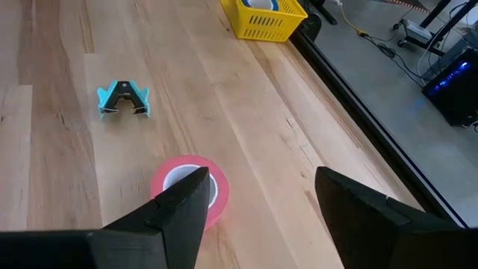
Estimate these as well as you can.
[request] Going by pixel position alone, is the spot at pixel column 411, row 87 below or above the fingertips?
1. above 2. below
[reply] 1
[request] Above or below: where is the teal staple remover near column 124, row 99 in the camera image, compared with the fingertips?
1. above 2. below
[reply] 1
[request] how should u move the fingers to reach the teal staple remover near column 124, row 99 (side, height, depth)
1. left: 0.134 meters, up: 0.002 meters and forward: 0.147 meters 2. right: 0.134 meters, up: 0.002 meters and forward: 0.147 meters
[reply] 1
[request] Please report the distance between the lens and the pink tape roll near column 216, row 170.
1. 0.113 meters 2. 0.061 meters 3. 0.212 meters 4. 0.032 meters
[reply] 3
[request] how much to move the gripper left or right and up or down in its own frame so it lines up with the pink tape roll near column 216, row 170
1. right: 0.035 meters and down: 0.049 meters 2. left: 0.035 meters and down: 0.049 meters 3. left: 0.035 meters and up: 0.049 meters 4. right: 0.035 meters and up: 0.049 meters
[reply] 2
